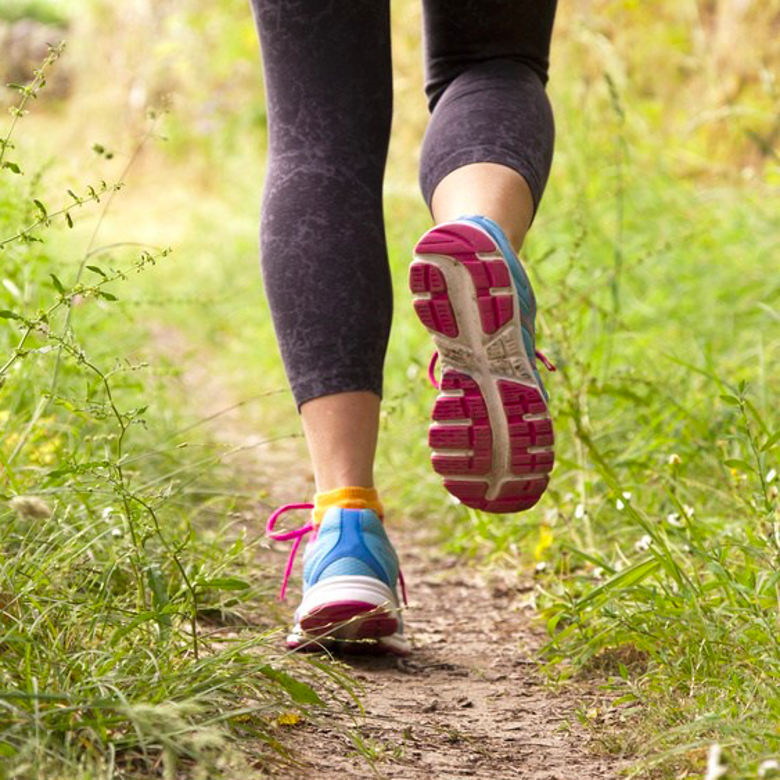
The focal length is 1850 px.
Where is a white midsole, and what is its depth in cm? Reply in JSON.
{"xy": [478, 356], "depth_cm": 157.3}
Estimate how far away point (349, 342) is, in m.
1.721
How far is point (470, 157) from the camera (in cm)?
168.9
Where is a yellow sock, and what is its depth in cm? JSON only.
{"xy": [347, 502], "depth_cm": 173.9}
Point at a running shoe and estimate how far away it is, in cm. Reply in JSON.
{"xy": [482, 366], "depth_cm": 157.7}
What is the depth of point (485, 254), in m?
1.551
